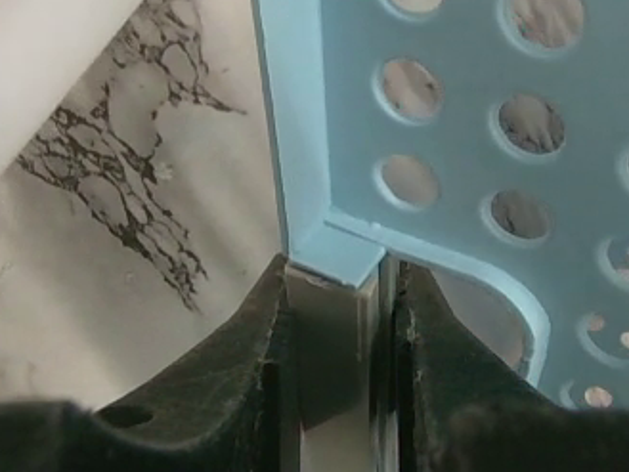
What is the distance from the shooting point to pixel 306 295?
114 millimetres

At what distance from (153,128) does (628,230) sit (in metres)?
0.14

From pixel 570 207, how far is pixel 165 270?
132 millimetres

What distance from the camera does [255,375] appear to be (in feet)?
0.29

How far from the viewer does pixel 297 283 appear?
0.12 m

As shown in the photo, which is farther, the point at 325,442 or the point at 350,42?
the point at 325,442

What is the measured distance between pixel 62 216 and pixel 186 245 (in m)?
0.03

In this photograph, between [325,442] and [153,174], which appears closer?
[325,442]

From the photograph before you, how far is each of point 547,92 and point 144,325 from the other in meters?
0.14

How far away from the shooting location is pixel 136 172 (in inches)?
7.97

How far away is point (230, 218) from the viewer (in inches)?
8.48

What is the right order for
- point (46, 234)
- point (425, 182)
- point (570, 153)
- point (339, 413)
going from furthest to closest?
1. point (46, 234)
2. point (339, 413)
3. point (425, 182)
4. point (570, 153)

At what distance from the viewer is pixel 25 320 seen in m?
0.18

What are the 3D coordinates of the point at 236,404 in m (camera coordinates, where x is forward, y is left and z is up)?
(0.080, 0.008, -0.017)

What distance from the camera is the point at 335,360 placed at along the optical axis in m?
0.12

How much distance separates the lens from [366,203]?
0.11 metres

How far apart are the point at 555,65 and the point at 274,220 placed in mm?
148

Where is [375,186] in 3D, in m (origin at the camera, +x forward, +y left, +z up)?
(0.110, -0.009, 0.007)

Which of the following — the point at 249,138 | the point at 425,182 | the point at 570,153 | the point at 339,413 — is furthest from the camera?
the point at 249,138

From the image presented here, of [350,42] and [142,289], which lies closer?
[350,42]

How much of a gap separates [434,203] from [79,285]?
0.377 feet

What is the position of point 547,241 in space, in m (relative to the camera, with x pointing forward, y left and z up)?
(0.099, -0.032, -0.001)

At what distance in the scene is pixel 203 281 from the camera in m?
0.21
